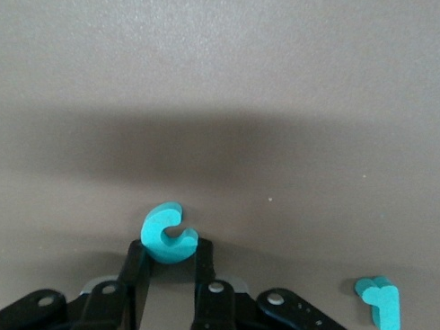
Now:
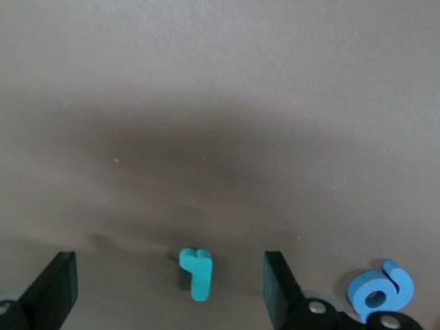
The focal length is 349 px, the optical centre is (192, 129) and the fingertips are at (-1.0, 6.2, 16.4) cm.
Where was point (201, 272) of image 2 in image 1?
[387, 302]
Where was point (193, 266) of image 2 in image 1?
[376, 297]
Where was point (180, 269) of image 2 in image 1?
[360, 303]
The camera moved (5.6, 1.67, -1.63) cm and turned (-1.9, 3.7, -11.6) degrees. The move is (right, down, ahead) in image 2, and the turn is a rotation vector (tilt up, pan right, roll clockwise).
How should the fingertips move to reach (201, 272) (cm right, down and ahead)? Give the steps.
Match in image 1: (387, 302)
Lens distortion: small
Corrected for the turn = (387, 302) rotated by (1.9, -3.7, 11.6) degrees = (320, 315)
Disparity in x = 320 - 201 = 119 px
Pixels from centre = 320 - 192 = 128 px
Depth = (focal length × move right - pixels from centre × move ahead) / disparity = (349 × 5.6 - 128 × (-1.63)) / 119 = (1954.4 - (-208.64)) / 119 = 2163.04 / 119 = 18.2 cm
Right of the camera = (x - centre x) × depth / focal length = (201 - 192) × 18.2 / 349 = 0.5 cm
Down from the camera = (y - centre y) × depth / focal length = (272 - 129) × 18.2 / 349 = 7.5 cm
From the fingertips = (right, down, depth) - fingertips = (0.5, 7.5, 18.2) - (-1.0, 6.2, 16.4) = (1.5, 1.3, 1.8) cm
If I closed now, would that point be between the fingertips? no
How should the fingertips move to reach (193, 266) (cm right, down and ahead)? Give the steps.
Match in image 1: (376, 297)
Lens distortion: small
Corrected for the turn = (376, 297) rotated by (1.9, -3.7, 11.6) degrees = (311, 308)
Disparity in x = 311 - 193 = 118 px
Pixels from centre = 311 - 192 = 119 px
Depth = (focal length × move right - pixels from centre × move ahead) / disparity = (349 × 5.6 - 119 × (-1.63)) / 118 = (1954.4 - (-193.97)) / 118 = 2148.37 / 118 = 18.2 cm
Right of the camera = (x - centre x) × depth / focal length = (193 - 192) × 18.2 / 349 = 0.1 cm
Down from the camera = (y - centre y) × depth / focal length = (266 - 129) × 18.2 / 349 = 7.1 cm
From the fingertips = (right, down, depth) - fingertips = (0.1, 7.1, 18.2) - (-1.0, 6.2, 16.4) = (1.1, 0.9, 1.8) cm
If I closed now, would that point be between the fingertips? no
